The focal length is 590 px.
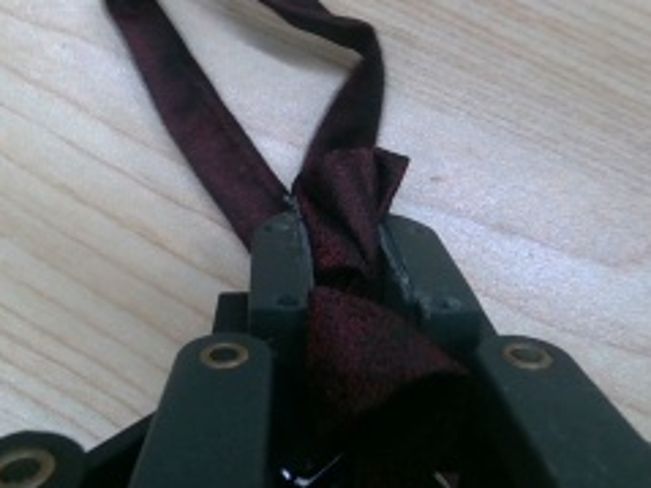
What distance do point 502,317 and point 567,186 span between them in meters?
0.028

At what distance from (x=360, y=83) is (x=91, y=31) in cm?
5.5

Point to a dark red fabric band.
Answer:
(194, 85)

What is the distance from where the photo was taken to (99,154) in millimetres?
114

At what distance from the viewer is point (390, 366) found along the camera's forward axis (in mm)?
74

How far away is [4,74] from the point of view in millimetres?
116

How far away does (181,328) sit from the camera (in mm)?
111

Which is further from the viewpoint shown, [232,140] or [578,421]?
[232,140]

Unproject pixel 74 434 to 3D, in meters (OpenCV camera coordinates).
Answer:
(-0.047, 0.036, 0.109)

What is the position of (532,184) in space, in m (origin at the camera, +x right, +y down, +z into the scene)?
(0.039, -0.011, 0.114)

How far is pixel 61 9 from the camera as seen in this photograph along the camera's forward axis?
0.383 feet

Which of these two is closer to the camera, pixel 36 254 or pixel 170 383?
pixel 170 383

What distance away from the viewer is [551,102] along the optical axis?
115 millimetres

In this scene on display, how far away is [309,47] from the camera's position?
0.116 metres

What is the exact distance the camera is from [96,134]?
115mm

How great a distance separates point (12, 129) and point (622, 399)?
0.418ft

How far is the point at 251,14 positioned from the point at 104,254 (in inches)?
2.19
